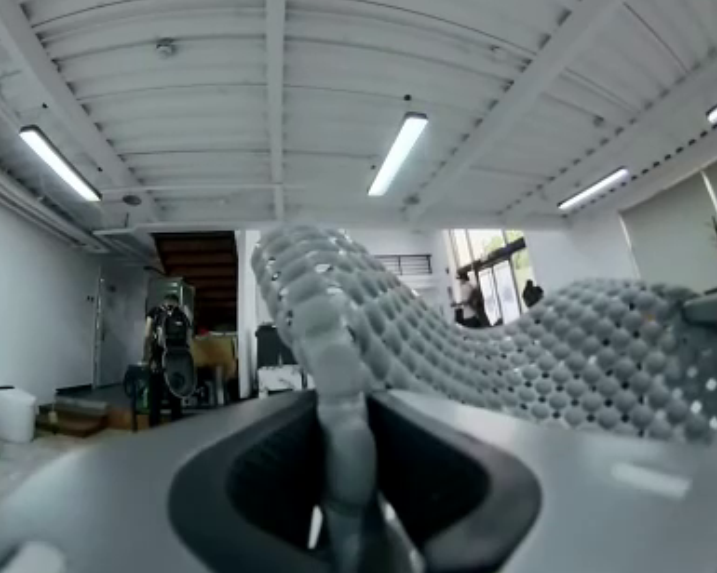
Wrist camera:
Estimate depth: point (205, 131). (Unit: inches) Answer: Roughly 79.2 inches.
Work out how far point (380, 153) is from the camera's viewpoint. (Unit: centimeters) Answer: Somewhere near 270.5 centimeters.
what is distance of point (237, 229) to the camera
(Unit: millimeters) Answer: It's 3463 millimeters away.
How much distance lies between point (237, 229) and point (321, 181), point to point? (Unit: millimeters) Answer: I get 1315 millimeters.
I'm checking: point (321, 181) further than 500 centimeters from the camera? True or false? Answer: false
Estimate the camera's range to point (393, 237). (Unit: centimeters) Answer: I'd estimate 509.7 centimeters.
